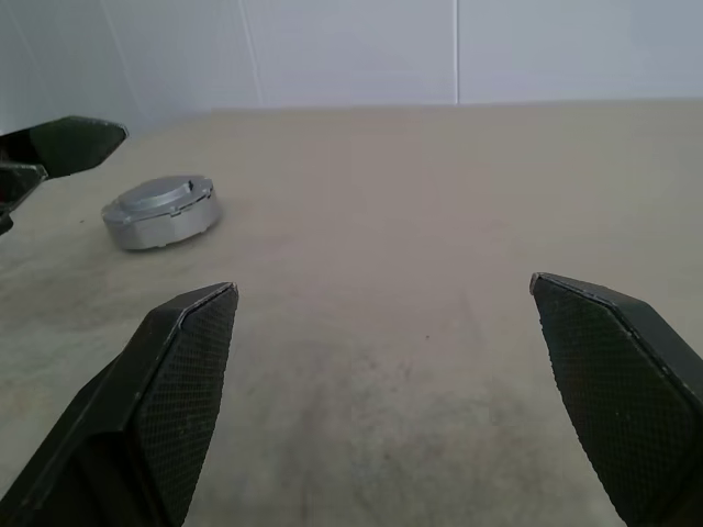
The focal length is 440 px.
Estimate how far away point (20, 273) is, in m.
0.326
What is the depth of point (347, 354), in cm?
21.6
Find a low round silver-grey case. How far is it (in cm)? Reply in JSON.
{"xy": [162, 213], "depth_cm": 31.6}
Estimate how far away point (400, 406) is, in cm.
18.4
